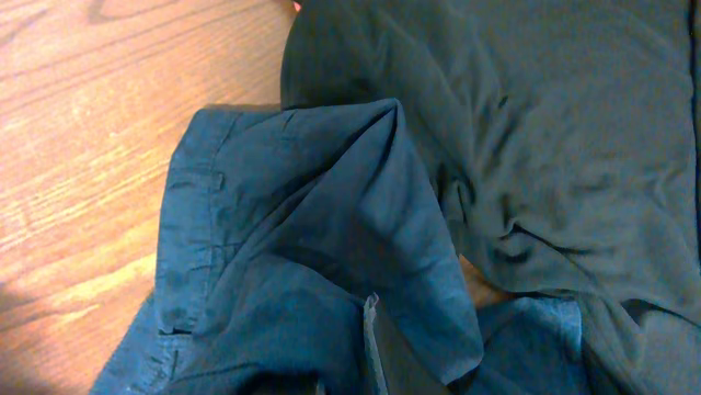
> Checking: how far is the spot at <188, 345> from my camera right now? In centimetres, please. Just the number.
26.7
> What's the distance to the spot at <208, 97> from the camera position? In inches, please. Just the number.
12.6
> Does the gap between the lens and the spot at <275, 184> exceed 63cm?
No
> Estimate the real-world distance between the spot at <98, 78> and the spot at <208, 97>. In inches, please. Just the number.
4.1
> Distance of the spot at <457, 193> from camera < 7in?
No
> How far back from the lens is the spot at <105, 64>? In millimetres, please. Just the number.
325
